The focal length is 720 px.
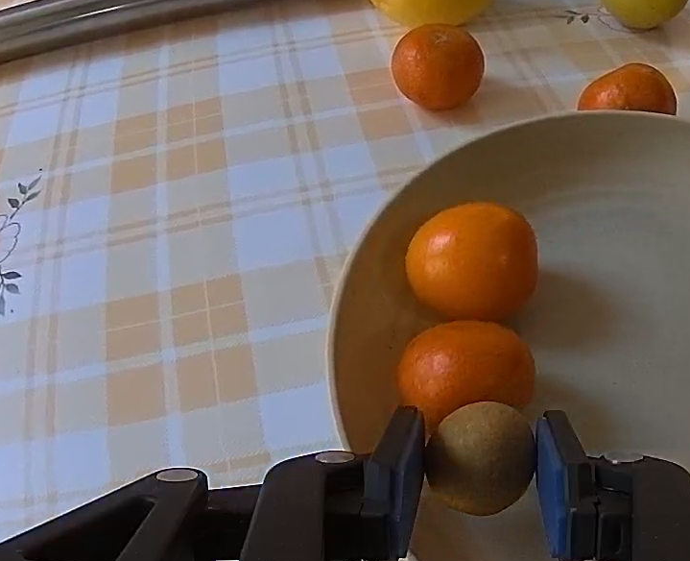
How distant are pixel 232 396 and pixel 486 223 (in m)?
0.092

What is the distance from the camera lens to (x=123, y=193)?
0.278 m

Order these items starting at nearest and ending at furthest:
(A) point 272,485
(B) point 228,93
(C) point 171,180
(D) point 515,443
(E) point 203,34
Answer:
(A) point 272,485
(D) point 515,443
(C) point 171,180
(B) point 228,93
(E) point 203,34

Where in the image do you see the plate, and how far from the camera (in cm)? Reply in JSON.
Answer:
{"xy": [661, 182], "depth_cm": 24.1}

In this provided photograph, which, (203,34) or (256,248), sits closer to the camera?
(256,248)

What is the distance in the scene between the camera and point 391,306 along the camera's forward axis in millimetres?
206

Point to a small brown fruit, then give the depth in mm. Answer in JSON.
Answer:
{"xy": [479, 455], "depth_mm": 137}

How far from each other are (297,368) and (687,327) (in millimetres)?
125

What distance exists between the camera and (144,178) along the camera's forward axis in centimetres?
28.2

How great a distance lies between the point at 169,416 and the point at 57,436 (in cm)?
3.9

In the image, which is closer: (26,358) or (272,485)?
(272,485)

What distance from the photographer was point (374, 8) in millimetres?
350

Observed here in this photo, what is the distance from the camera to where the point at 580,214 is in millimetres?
241

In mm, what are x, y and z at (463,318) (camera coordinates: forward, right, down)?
(200, 33, 11)

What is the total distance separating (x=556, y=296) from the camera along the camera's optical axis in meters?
0.223

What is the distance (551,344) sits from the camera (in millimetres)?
213

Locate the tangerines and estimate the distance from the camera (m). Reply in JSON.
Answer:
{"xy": [471, 260], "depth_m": 0.196}

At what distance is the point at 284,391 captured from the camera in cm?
21.6

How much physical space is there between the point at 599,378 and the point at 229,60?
22.7 cm

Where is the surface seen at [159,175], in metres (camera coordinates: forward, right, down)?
(0.283, -0.076, -0.041)
